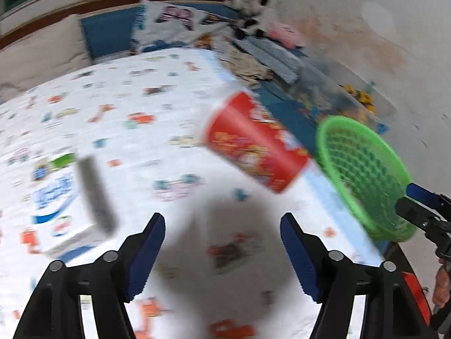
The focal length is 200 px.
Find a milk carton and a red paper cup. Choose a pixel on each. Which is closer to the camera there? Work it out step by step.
Milk carton: at (70, 218), depth: about 13.2 cm
Red paper cup: at (242, 131), depth: about 19.7 cm
Depths: 13.2 < 19.7
Answer: milk carton
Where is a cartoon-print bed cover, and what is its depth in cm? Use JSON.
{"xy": [222, 299], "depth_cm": 15.1}
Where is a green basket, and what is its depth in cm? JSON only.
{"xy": [362, 166], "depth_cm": 40.5}
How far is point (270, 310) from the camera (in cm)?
14.8
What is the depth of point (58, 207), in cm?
13.6
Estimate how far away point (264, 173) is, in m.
0.20
